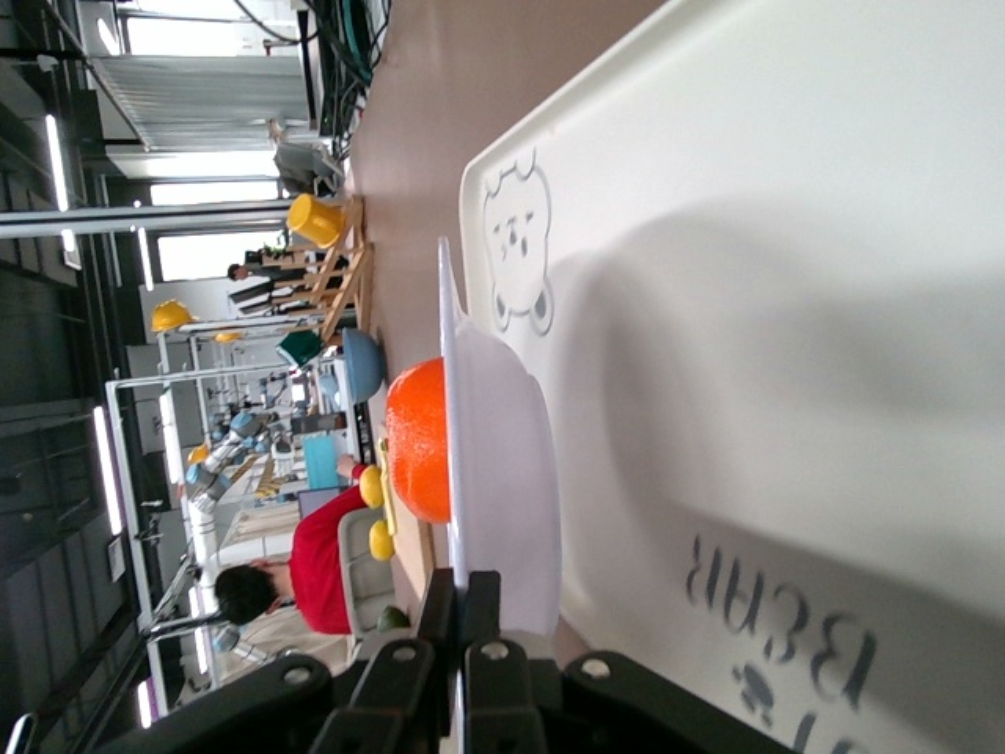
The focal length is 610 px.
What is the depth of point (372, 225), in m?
0.982
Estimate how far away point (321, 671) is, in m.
0.110
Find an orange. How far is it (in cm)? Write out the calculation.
Position in the image: (418, 442)
Endpoints: (413, 366), (420, 519)
Apparent span = sqrt((420 - 413)**2 + (519 - 366)**2) = 153 px
True span ~ 6.1 cm
Distance = focal length * true span / apparent span = 610 * 6.1 / 153 = 24.3 cm
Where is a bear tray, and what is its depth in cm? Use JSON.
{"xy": [784, 236], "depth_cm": 16.9}
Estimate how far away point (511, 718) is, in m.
0.090
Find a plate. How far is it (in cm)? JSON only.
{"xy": [506, 456], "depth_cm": 18.3}
